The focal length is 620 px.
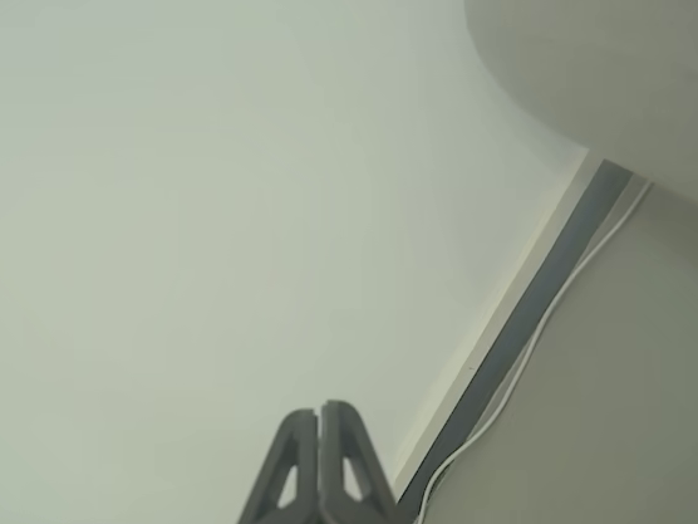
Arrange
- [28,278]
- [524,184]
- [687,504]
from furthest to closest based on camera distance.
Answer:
[524,184]
[28,278]
[687,504]

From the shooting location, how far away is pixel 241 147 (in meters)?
0.657

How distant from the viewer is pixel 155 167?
0.642 metres

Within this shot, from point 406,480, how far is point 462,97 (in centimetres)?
51.3

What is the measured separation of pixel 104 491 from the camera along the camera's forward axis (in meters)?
0.768

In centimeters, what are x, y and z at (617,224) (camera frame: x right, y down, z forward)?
(31.3, -4.2, 76.0)

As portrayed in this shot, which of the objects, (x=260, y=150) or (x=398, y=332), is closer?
(x=260, y=150)

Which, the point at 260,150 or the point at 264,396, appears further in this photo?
the point at 264,396

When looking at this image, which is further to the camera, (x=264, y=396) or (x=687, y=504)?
(x=264, y=396)

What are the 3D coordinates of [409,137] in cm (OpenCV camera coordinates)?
(6.4, -13.1, 70.1)

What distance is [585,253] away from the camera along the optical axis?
793 mm

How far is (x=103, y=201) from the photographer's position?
640 millimetres

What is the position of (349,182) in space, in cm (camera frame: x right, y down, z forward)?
(-0.1, -8.4, 70.1)

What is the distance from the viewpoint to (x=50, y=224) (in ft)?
2.082

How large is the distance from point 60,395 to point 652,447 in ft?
2.141

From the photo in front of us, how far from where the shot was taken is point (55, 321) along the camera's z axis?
67.0 centimetres

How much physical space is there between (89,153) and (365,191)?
289mm

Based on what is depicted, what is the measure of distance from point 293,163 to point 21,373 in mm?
390

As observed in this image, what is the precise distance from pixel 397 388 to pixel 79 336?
0.406 metres

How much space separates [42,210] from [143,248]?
106mm

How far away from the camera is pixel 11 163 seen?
0.604 meters

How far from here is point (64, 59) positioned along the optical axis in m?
0.586

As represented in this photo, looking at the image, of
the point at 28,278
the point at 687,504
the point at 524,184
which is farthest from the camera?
the point at 524,184
